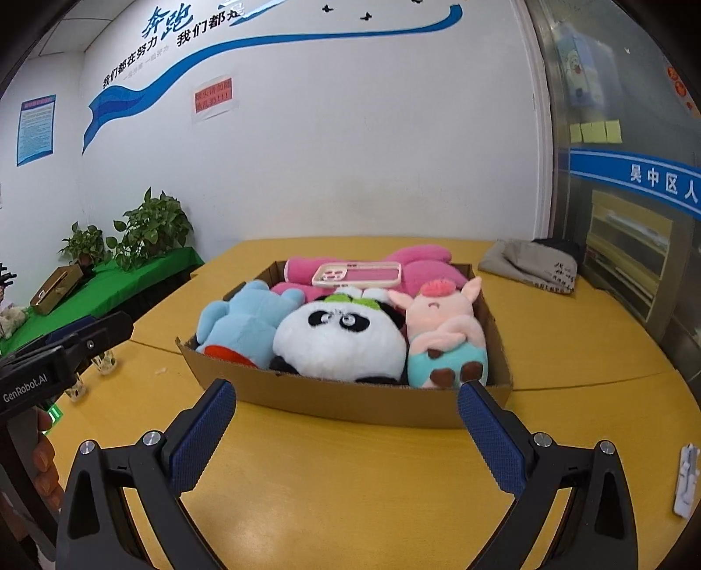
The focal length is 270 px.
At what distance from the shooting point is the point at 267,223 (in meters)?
1.14

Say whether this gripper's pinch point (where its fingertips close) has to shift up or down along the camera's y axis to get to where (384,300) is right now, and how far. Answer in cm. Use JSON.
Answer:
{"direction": "up", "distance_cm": 3.8}

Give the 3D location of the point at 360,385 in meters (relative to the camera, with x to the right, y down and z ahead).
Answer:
(0.015, 0.090, 0.278)

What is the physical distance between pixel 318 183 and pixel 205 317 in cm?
80.7

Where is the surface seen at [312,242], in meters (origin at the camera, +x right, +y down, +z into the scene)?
(-0.136, -0.236, 1.058)

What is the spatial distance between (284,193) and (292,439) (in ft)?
3.29

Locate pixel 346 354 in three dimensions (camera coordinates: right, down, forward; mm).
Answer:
(0, 57, 289)

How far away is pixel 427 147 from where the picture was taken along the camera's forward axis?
2.805ft

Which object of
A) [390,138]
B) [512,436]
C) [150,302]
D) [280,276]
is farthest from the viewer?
[150,302]

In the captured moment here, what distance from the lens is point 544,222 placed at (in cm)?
85.0

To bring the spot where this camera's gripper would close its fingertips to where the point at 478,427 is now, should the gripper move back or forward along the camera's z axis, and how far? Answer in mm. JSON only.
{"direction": "back", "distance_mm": 45}

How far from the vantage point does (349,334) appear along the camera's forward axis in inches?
11.82

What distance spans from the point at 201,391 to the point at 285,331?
20.1 cm

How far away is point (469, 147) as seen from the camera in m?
0.81

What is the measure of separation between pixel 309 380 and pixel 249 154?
1.08 metres

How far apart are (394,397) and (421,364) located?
0.05m

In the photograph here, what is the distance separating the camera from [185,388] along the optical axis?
385mm

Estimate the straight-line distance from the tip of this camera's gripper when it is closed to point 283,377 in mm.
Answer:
194

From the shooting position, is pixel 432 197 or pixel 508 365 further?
pixel 432 197

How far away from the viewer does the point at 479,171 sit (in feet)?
2.79

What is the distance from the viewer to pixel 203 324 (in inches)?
14.95

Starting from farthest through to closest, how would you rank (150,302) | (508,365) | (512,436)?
(150,302), (508,365), (512,436)

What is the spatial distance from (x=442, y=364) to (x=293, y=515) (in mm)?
235

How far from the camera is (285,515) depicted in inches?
8.37

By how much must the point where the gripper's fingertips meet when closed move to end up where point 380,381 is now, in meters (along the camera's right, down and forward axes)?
(0.038, 0.054, 0.167)

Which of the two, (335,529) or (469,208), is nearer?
(335,529)

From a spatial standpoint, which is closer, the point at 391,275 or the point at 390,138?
the point at 391,275
